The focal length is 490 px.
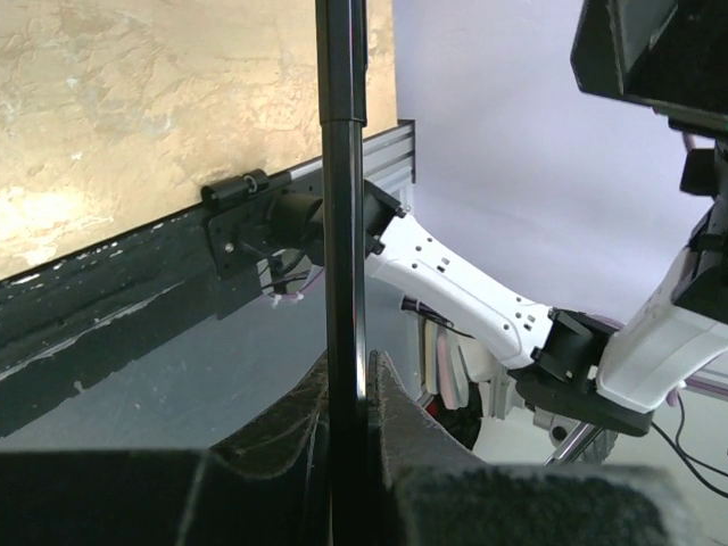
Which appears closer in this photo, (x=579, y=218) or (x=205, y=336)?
(x=205, y=336)

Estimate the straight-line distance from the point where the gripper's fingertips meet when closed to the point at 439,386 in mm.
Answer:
868

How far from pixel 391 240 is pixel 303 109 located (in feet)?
0.741

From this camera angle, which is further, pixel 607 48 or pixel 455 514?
pixel 607 48

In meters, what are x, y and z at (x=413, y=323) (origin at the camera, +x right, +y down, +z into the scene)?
(0.093, 0.094, 0.907)

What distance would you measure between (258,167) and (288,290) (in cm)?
15.8

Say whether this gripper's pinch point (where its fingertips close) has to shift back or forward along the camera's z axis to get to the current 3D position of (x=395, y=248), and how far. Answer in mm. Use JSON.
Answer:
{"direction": "forward", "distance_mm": 298}

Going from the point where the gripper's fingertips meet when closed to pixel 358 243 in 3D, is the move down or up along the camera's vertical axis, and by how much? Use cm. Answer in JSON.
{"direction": "up", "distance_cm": 3.1}

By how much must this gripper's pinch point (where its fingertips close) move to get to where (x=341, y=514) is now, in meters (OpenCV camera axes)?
(-0.003, 0.020, -0.056)

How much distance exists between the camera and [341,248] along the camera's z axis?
8.8cm

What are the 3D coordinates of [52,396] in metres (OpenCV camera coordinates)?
(-0.253, 0.101, 0.406)

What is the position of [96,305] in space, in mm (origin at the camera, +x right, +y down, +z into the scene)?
(-227, 28, 422)

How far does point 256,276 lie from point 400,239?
195 mm

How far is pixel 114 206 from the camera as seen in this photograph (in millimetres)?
421

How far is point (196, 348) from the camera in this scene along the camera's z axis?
0.515 metres

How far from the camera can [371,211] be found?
0.462 metres

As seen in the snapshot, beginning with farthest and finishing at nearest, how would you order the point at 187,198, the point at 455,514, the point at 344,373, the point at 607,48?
1. the point at 187,198
2. the point at 607,48
3. the point at 344,373
4. the point at 455,514

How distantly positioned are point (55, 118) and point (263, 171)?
19.6cm

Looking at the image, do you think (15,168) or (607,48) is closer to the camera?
(607,48)

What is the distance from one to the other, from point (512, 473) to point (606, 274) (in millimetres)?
747

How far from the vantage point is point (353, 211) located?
0.088 metres

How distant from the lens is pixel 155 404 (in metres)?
0.489

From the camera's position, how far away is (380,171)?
0.722 metres

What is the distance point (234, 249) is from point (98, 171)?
0.154 m

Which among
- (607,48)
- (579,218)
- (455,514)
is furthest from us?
(579,218)

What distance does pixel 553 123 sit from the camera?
2.107ft

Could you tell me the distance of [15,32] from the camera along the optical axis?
1.118 feet
